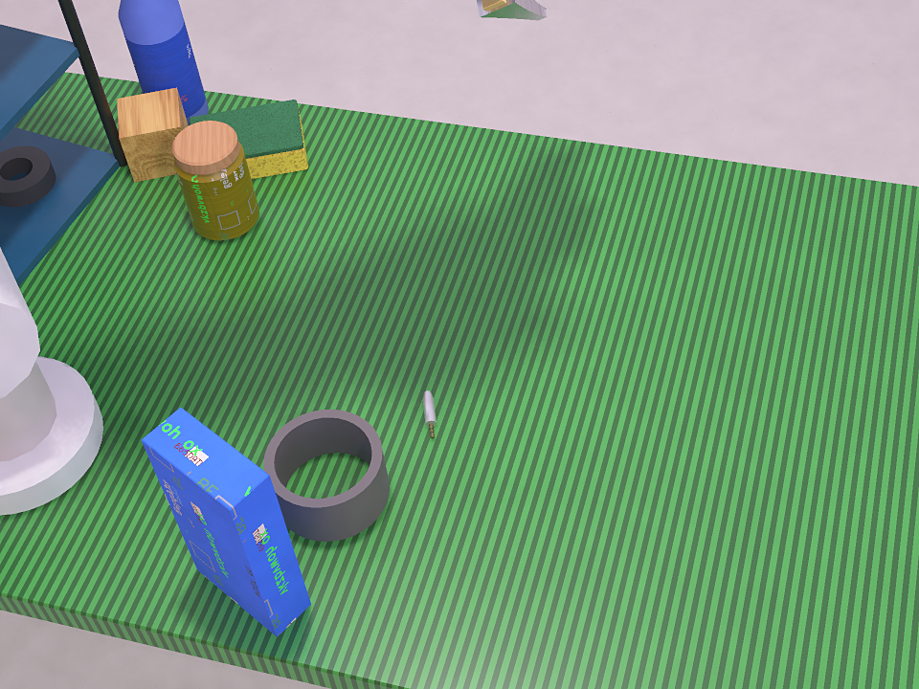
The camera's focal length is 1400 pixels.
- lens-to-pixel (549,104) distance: 8 feet
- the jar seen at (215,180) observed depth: 4 feet
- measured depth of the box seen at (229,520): 3 feet
